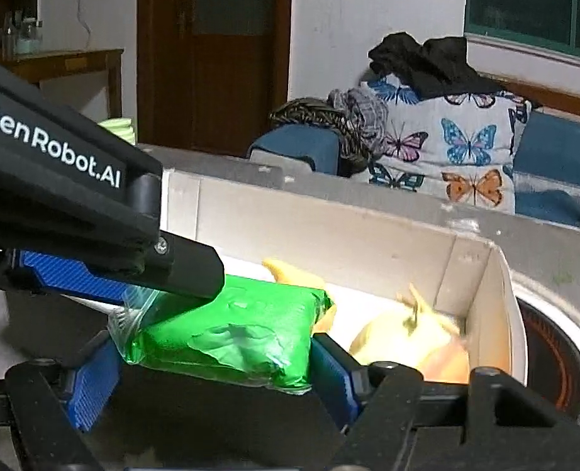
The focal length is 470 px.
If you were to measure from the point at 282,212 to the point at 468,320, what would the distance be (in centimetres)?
16.8

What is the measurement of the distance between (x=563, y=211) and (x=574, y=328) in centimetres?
147.5

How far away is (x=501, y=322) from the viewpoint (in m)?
0.24

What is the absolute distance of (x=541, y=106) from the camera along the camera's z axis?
1.75 metres

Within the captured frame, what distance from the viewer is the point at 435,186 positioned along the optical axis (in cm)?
153.2

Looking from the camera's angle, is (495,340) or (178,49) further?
(178,49)

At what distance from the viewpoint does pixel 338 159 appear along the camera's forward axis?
1576 millimetres

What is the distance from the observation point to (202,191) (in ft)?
1.26

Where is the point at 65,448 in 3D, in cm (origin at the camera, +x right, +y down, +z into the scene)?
(-3.3, 3.3, 5.9)

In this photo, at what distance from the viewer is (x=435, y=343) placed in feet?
0.76

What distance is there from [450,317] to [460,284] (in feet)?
0.09

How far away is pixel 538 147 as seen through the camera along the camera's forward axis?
165.0 centimetres

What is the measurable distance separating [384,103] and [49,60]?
4.853 ft

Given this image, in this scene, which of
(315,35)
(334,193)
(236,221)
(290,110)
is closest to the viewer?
(236,221)

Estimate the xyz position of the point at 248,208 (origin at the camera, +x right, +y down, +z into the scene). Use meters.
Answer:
(-0.034, -0.022, 0.377)

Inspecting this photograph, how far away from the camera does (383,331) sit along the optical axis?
0.24 m

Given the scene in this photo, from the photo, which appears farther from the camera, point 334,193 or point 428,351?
point 334,193
